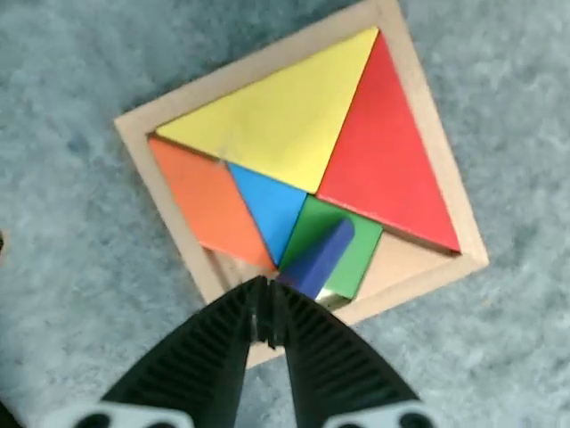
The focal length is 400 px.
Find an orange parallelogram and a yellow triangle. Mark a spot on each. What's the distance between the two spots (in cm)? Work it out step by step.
Orange parallelogram: pixel (209, 205), depth ≈ 16.6 cm
Yellow triangle: pixel (268, 120), depth ≈ 16.0 cm
Difference across the image ≈ 4.2 cm
Depth difference = 16.6 - 16.0 = 0.6 cm
Straight-line distance = sqrt(difference across the image^2 + depth difference^2) = sqrt(4.2^2 + 0.6^2) = 4.2 cm
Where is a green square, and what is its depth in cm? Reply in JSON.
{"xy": [356, 254], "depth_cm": 17.1}
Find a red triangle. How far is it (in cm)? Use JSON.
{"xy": [387, 164], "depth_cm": 16.5}
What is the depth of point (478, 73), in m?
0.170
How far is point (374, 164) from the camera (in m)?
0.165
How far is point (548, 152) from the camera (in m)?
0.177
